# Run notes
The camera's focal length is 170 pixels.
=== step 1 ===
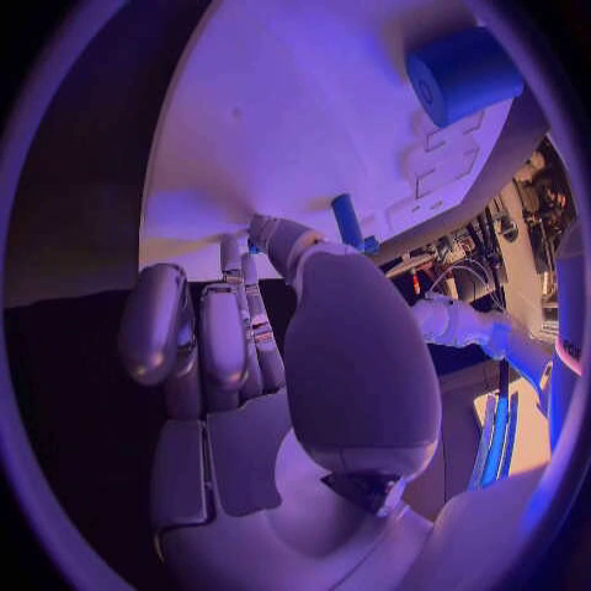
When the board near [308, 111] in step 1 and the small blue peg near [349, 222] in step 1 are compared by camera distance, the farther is the small blue peg.
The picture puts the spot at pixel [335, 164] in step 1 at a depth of 99 millimeters.
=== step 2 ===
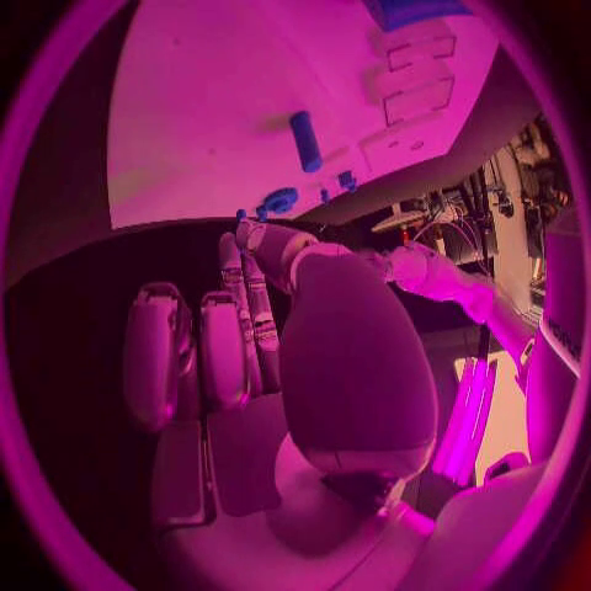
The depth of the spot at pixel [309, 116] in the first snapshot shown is 64 millimeters.
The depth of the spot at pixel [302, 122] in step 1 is 66 millimeters.
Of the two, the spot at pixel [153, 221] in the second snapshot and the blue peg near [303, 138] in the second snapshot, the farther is the spot at pixel [153, 221] in the second snapshot.
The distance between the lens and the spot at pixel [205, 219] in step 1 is 106 millimeters.
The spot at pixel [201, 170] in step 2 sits 129 millimeters from the camera.
